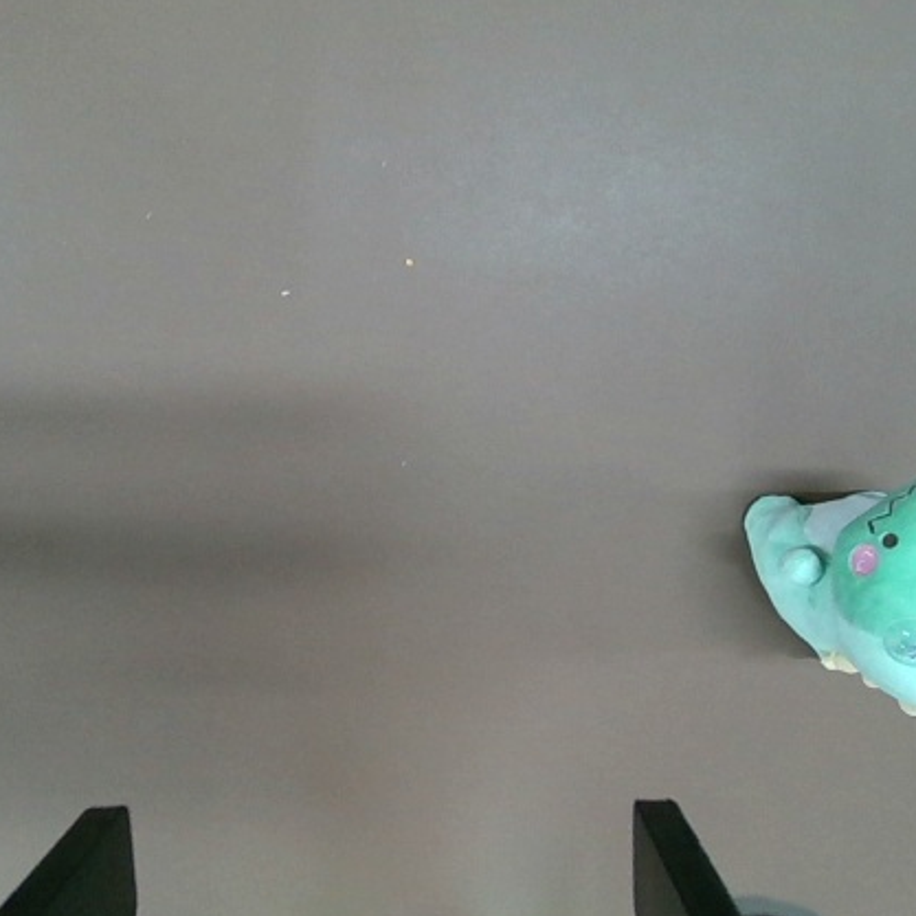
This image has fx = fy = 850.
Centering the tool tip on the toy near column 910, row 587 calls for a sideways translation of 26 cm right.
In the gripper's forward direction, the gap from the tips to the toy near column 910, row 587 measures 27 cm.
